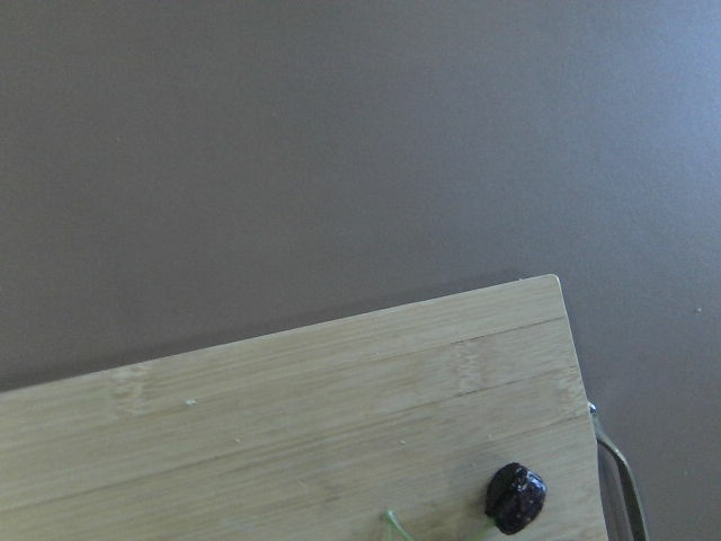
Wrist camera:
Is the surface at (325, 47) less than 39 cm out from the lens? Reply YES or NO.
YES
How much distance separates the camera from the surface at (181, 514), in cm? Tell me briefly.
Along the camera's viewing axis, the surface at (181, 514) is 19.4 cm out.
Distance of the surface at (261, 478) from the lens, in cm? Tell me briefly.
The z-distance from the camera to the surface at (261, 478) is 20.2 cm.
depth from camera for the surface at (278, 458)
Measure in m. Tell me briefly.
The range from the camera to the surface at (278, 458) is 0.204 m.
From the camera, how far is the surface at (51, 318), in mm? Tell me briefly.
The distance from the camera to the surface at (51, 318) is 207 mm.
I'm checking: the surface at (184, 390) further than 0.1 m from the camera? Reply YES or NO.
YES
